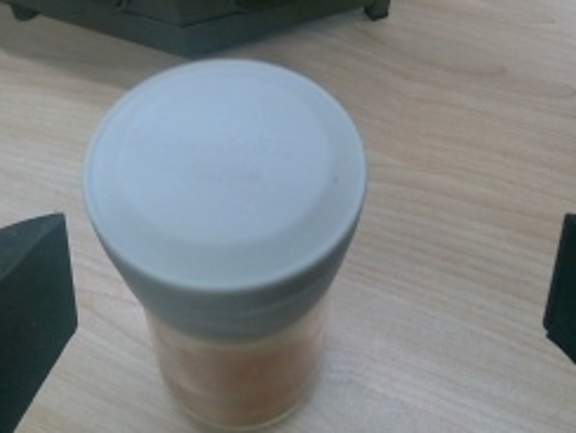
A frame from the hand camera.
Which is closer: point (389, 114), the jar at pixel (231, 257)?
the jar at pixel (231, 257)
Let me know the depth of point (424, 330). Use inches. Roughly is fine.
9in
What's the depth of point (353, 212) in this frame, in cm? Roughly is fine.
9cm
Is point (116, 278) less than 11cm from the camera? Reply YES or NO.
NO
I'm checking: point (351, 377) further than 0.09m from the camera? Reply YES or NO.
YES
